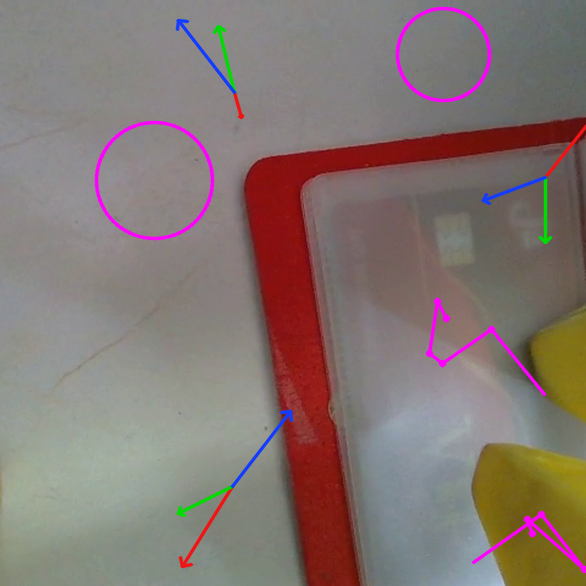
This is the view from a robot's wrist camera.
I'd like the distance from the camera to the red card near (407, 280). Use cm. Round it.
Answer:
Around 11 cm.
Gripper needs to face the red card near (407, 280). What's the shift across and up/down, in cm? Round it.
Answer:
4 cm to the right / 3 cm up.
